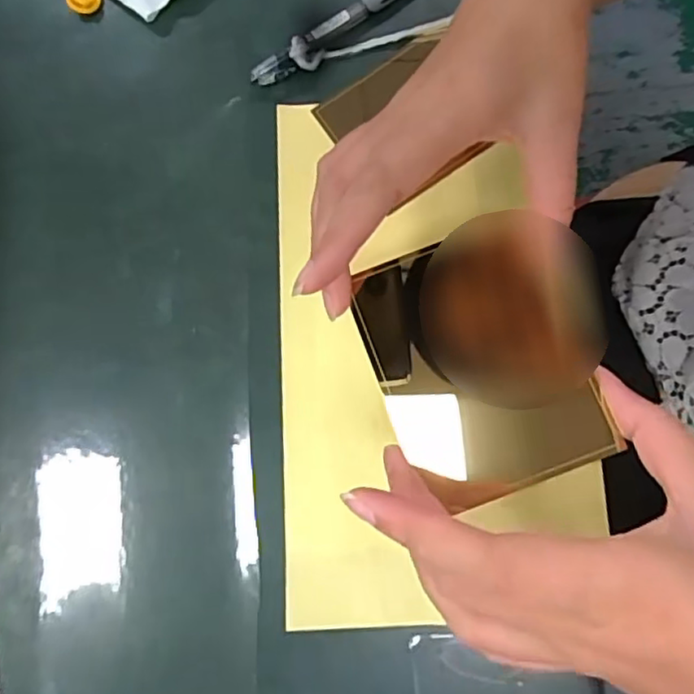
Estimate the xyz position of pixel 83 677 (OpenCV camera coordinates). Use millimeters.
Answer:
(-130, 155, 333)

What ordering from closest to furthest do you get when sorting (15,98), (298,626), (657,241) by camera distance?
1. (298,626)
2. (15,98)
3. (657,241)

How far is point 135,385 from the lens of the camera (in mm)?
337

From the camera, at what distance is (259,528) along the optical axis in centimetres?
33.3

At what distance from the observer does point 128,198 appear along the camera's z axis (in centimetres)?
34.1

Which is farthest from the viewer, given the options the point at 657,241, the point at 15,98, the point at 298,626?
the point at 657,241

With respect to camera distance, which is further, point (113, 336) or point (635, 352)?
point (635, 352)

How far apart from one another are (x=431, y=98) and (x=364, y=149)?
1.22 inches

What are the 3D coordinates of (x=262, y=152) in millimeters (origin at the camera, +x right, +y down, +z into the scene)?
(-50, -115, 341)

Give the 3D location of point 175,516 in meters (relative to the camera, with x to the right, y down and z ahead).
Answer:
(-0.089, 0.082, 0.337)

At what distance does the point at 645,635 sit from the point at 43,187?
0.347 metres

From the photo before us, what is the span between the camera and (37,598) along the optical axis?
1.099 ft

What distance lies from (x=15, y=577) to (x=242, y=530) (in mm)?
119

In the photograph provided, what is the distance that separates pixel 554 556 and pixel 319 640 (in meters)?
0.163

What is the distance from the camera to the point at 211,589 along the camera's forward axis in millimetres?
331

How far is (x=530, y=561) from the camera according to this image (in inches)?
7.67

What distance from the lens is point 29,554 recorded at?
33.9 cm

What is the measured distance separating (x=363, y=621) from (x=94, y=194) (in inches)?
10.43

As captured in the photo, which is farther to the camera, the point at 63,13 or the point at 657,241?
the point at 657,241

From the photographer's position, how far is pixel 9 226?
340 millimetres

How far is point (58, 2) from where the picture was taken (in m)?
0.357

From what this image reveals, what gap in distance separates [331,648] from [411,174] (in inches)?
9.11
